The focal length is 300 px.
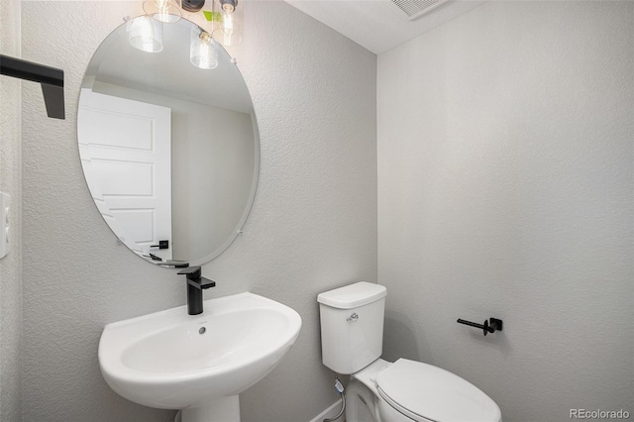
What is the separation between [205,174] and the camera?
124 cm

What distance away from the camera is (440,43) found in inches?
66.6

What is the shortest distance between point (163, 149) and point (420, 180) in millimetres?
1354

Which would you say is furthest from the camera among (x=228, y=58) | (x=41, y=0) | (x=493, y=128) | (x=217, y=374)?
(x=493, y=128)

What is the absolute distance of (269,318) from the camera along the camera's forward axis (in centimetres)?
114

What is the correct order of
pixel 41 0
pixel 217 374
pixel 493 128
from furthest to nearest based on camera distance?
pixel 493 128 → pixel 41 0 → pixel 217 374

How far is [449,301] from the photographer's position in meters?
1.67

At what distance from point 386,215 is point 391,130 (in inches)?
21.4

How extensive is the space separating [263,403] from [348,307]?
581 millimetres

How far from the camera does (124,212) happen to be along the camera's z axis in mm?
1025

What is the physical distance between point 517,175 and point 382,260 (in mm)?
895

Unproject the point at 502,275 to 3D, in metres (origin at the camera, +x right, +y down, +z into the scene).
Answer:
(0.92, 0.32, 1.48)

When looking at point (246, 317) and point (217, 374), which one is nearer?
point (217, 374)

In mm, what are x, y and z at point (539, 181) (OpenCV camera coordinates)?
(1016, -133, 1372)

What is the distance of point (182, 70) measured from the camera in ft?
3.85

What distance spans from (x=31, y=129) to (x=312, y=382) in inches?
62.0

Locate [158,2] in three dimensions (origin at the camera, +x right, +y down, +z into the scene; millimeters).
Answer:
(-552, -724, 1043)

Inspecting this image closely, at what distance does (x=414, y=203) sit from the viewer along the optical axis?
1.80m

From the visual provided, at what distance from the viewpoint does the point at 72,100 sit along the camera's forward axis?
93 centimetres

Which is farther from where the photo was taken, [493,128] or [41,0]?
[493,128]

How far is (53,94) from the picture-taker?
55cm

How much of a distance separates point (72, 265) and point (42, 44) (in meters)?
0.66

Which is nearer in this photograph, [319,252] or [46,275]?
[46,275]
